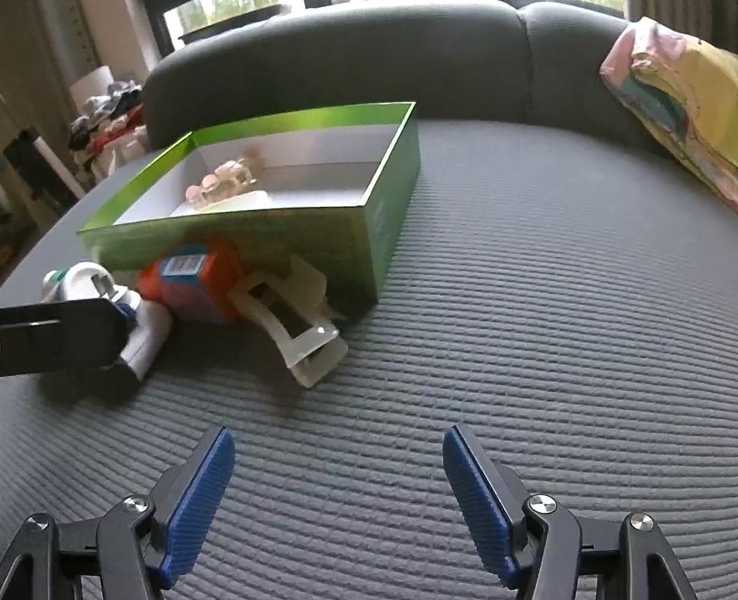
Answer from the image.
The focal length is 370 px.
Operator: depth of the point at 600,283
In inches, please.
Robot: About 8.8 in.
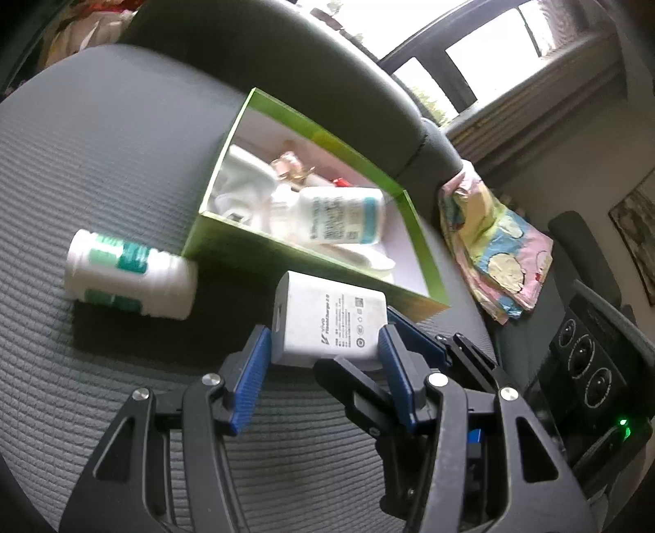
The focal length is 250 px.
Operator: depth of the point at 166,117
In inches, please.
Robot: About 8.0 in.
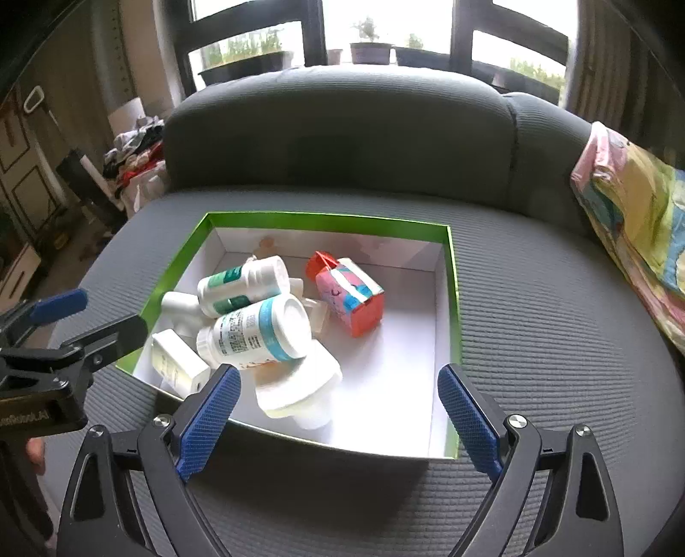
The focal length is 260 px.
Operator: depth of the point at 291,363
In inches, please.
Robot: About 7.7 in.
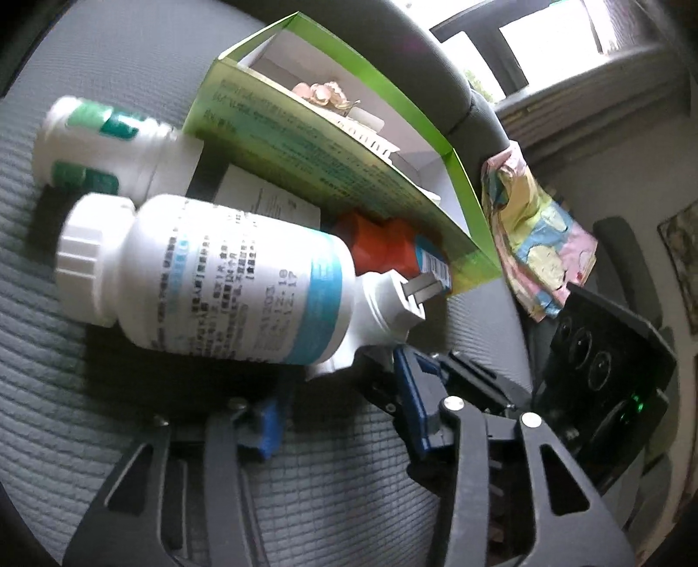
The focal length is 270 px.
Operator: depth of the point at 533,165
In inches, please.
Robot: About 44.9 in.
